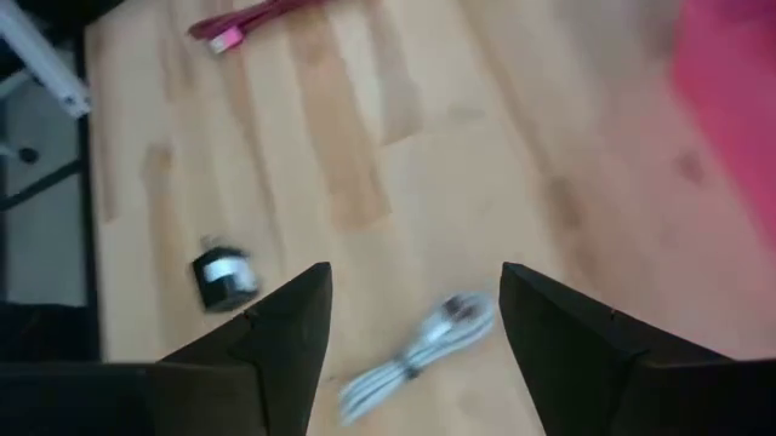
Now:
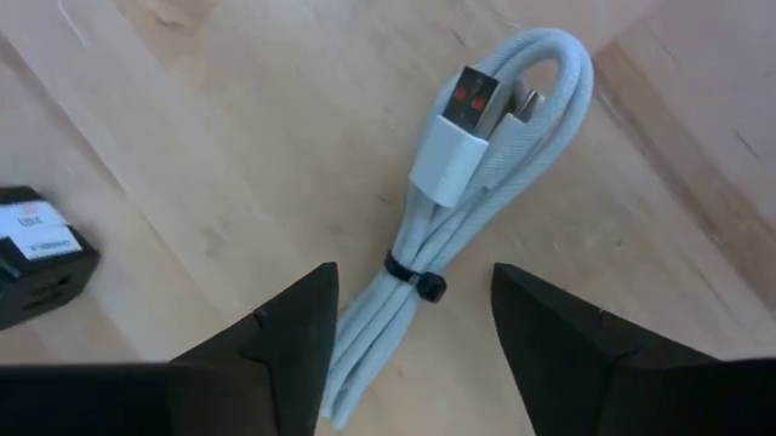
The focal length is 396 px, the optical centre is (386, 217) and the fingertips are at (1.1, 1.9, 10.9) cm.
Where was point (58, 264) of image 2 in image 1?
[242, 293]
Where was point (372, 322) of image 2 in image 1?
[378, 381]
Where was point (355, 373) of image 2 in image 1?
[361, 403]
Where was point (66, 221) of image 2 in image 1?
[248, 271]
